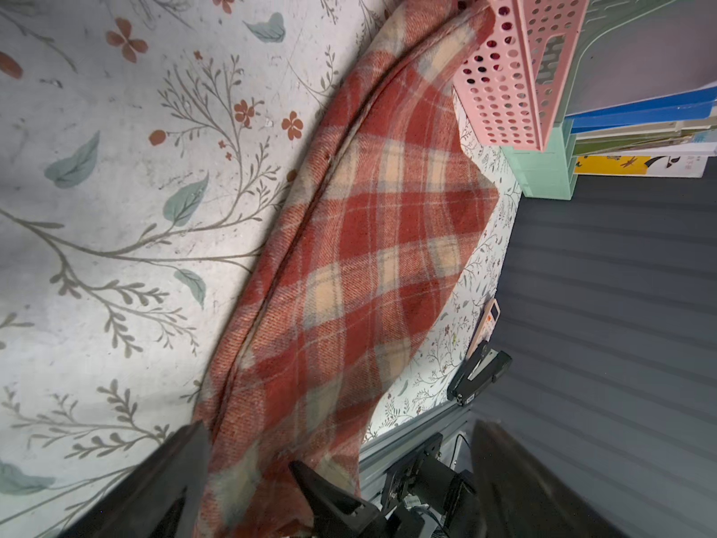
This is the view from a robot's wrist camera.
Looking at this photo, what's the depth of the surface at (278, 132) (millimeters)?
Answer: Looks like 187 millimeters.
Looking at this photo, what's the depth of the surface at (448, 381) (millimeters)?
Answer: Looks like 577 millimeters.
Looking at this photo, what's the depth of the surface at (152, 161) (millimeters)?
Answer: Looks like 136 millimeters.
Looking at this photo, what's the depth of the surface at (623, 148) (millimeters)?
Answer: Looks like 543 millimeters.
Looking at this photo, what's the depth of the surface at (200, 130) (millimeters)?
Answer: Looks like 150 millimeters.
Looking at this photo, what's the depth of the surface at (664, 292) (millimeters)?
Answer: Looks like 604 millimeters.
